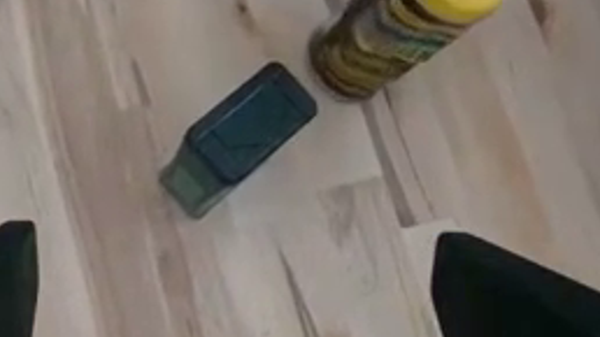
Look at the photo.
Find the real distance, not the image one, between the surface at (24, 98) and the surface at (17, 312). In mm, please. 309 mm
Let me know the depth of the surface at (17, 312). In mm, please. 88 mm
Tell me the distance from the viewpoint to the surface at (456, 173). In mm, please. 444 mm
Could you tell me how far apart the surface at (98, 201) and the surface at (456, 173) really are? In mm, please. 201 mm
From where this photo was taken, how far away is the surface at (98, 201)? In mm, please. 374 mm
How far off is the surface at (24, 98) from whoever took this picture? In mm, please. 373 mm
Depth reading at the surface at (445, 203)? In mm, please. 437 mm
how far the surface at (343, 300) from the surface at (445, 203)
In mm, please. 82 mm
